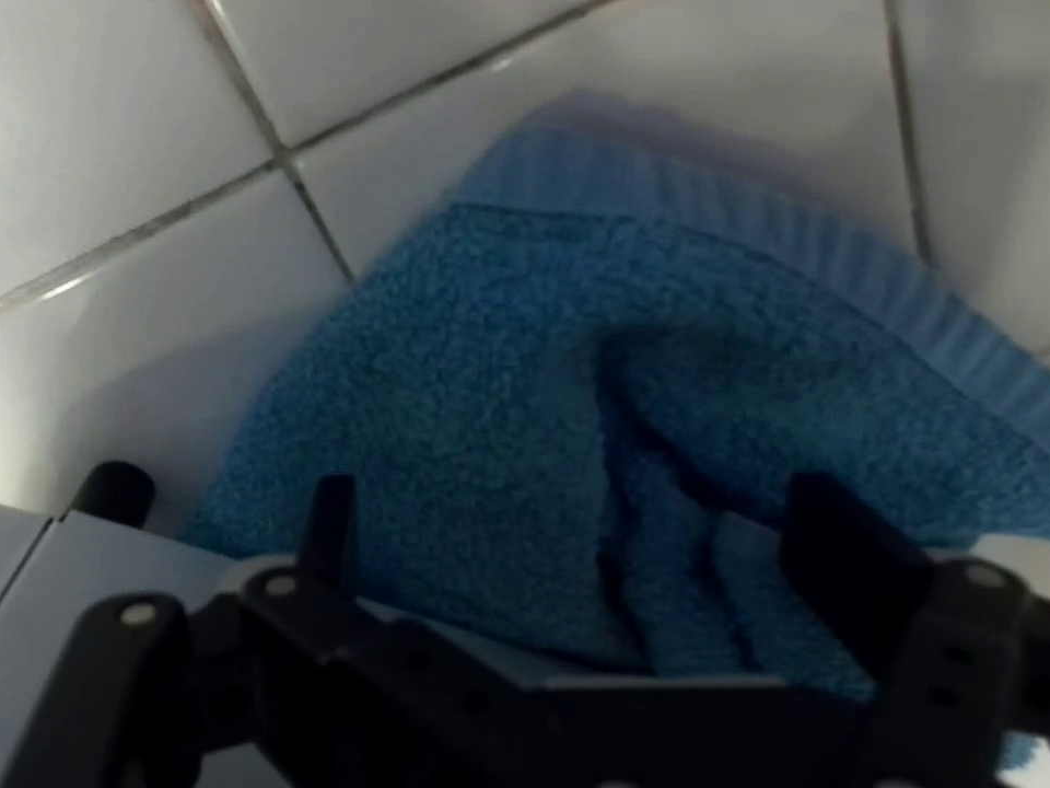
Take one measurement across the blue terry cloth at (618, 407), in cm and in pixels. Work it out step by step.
True size ≈ 16.4 cm
Edges: (329, 318), (1036, 536)
Apparent size = √((1036 − 329)² + (536 − 318)²) = 740 px
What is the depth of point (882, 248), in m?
0.156
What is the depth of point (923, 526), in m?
0.178
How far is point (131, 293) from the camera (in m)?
0.171
